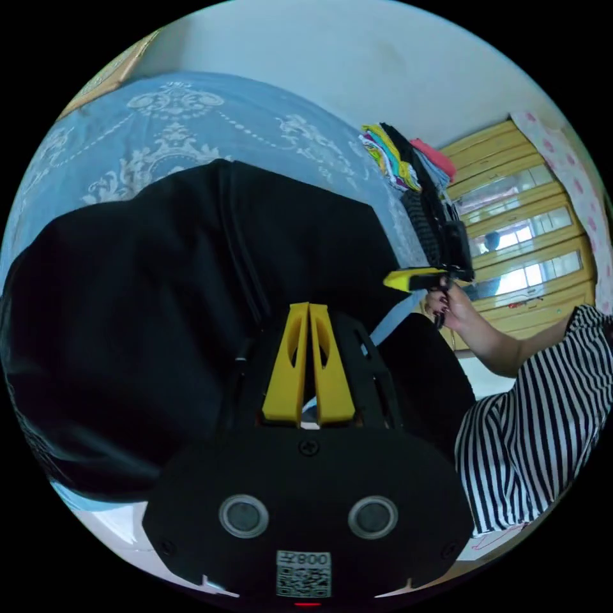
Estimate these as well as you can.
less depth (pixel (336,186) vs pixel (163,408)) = pixel (163,408)
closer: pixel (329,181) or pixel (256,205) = pixel (256,205)
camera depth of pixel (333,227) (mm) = 353
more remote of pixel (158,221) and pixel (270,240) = pixel (270,240)
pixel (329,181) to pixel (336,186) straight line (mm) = 27
